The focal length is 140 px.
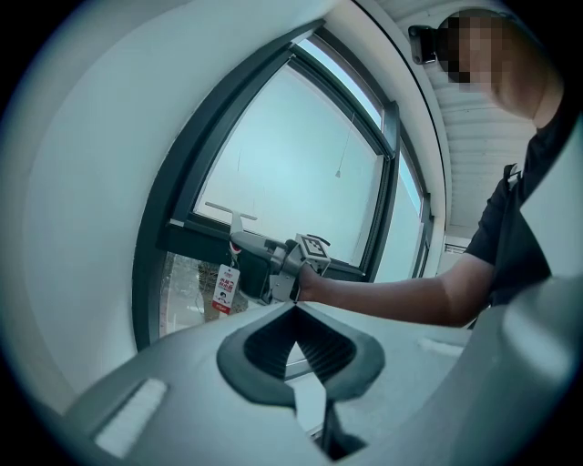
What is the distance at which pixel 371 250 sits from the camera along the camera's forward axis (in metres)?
0.695

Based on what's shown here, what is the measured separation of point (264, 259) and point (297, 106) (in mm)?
597

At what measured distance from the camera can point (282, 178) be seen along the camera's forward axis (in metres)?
0.451

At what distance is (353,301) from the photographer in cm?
21.3

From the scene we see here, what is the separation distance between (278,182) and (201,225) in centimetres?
27.4

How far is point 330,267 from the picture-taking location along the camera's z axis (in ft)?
1.764

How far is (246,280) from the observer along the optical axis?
9.31 inches

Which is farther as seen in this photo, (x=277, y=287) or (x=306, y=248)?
(x=306, y=248)

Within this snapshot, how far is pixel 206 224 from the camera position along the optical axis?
0.297 meters

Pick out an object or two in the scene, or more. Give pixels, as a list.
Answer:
- squeegee (233, 218)

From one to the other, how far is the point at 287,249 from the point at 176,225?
24.6 cm

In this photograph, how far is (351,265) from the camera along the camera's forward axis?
0.673m

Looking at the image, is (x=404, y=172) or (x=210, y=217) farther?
(x=404, y=172)

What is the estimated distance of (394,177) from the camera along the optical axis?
722 mm

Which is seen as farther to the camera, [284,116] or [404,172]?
[404,172]

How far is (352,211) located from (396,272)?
1.089 meters

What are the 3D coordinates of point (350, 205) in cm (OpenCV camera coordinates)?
(28.3, -14.2, 65.2)

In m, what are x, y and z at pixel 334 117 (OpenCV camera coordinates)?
(0.200, -0.566, 0.538)
